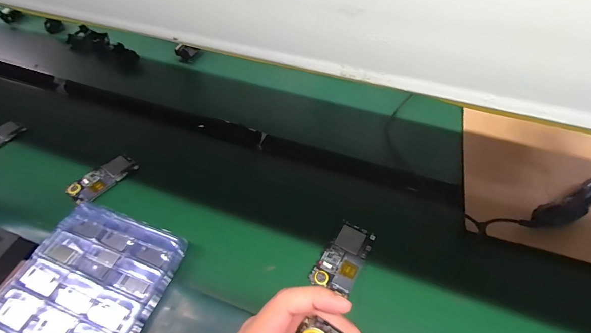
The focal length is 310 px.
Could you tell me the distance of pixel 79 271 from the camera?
46.5cm

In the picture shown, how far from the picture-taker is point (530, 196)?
0.569 metres

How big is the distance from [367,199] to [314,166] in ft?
0.440

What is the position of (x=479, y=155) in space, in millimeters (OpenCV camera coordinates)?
(378, -23, 644)

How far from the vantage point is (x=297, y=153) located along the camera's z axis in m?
0.660

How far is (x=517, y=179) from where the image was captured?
1.974ft

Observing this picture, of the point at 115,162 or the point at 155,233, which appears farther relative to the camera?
the point at 115,162

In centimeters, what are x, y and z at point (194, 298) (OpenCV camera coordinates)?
(-15.3, 20.1, 47.6)

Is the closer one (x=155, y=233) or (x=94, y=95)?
(x=155, y=233)

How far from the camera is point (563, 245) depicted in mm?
499

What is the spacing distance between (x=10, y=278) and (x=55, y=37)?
86.2 cm

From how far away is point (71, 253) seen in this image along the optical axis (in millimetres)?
488

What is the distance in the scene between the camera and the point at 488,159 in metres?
0.637

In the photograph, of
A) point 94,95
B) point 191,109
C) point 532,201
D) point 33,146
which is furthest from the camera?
point 191,109

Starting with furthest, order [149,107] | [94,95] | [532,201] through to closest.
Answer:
[149,107] > [94,95] > [532,201]

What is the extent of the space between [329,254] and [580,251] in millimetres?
389

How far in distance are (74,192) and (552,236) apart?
83.7cm

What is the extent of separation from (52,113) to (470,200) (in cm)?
95.6

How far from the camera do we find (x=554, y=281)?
0.496 m

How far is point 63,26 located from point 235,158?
2.589ft

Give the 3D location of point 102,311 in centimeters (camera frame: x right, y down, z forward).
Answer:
(-26.9, 20.2, 43.6)

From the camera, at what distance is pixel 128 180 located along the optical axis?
2.020 feet

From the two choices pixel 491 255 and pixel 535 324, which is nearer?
pixel 535 324
